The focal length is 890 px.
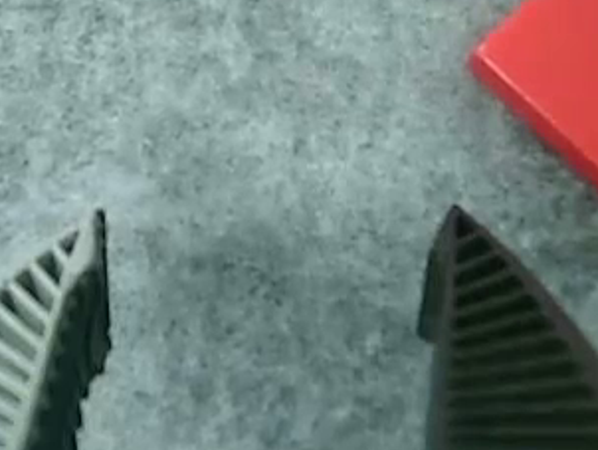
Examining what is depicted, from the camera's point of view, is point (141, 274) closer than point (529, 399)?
No

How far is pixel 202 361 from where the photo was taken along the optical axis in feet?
0.489

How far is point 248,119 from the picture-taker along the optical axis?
0.154 metres

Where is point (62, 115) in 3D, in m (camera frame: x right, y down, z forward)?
(-0.041, -0.019, 0.153)

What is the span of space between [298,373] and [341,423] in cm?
1.0

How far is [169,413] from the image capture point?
14.8 centimetres

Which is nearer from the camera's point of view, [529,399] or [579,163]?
[529,399]

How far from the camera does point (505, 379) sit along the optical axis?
9.9 cm

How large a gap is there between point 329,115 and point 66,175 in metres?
0.047

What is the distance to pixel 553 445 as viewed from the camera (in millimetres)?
91

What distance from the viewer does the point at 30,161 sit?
15.1 centimetres

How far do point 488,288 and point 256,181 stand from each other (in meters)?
0.052

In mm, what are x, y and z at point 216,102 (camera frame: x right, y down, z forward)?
(-14, -21, 154)

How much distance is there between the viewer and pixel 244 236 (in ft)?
0.497

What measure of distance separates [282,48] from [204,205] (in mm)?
31

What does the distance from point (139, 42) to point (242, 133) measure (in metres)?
0.025

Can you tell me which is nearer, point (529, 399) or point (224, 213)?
point (529, 399)

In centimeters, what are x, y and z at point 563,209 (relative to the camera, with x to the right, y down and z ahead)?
(4.3, -0.3, 15.4)

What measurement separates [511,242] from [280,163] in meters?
0.040

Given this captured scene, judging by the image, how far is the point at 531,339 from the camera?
0.340 feet

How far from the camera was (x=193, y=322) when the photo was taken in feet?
0.491
